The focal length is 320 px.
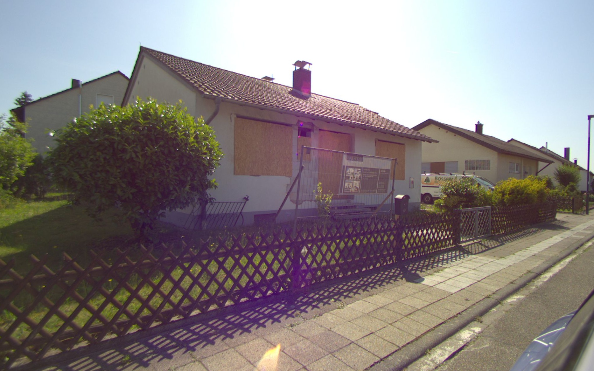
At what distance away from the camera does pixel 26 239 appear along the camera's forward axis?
6324mm

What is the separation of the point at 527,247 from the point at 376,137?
7.03 m

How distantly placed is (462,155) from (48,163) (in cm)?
2629

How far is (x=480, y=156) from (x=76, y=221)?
25.3 metres

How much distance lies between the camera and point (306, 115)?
31.3ft

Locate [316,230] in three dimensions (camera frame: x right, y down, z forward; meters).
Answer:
(0.46, 1.03, 7.44)

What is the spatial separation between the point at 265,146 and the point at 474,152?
67.9 feet

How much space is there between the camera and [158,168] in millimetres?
5030

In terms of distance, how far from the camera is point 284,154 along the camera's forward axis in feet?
33.0

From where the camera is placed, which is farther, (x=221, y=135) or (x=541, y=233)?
(x=541, y=233)

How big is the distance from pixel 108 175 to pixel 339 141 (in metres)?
8.79

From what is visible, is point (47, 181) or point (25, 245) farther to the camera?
point (25, 245)

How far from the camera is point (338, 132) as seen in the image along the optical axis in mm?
12069

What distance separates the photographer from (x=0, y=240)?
6158mm

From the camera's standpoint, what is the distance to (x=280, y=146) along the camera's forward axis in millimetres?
9973

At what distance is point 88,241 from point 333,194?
16.9 feet

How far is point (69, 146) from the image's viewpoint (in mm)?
4927

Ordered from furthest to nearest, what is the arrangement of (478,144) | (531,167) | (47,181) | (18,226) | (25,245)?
(531,167)
(478,144)
(18,226)
(25,245)
(47,181)

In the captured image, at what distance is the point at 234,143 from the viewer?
886cm

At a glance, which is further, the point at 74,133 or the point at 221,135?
the point at 221,135

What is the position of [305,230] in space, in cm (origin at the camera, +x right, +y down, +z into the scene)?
(21, 108, 785)

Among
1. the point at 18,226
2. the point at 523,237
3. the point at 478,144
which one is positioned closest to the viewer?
the point at 18,226

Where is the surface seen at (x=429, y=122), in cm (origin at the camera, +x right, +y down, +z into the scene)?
(1108, -508, 2660)
